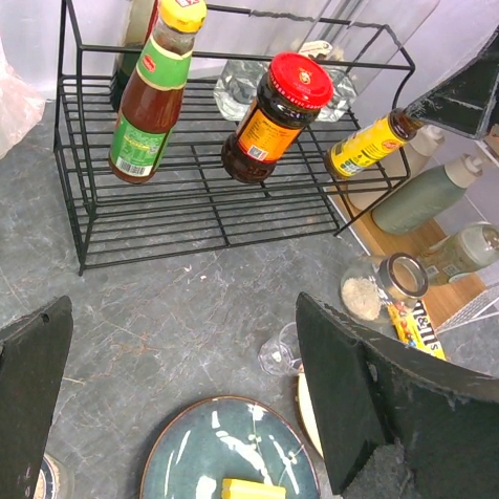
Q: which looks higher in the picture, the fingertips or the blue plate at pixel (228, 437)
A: The fingertips
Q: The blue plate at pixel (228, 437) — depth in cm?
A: 48.2
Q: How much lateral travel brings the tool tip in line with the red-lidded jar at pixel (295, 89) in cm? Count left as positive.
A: -10.0
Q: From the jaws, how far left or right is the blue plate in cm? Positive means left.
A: -4.9
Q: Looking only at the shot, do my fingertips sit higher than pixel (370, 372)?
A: Yep
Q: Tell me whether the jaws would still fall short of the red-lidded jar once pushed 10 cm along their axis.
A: Yep
